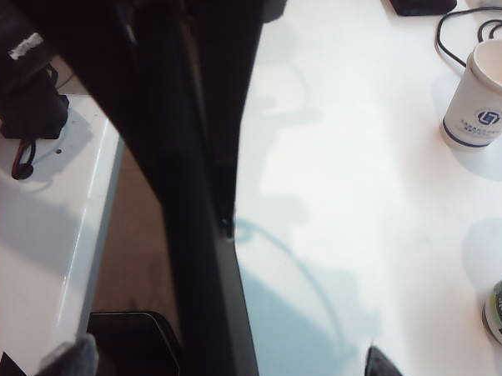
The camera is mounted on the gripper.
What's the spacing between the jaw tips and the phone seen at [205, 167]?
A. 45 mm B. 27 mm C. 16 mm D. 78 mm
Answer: A
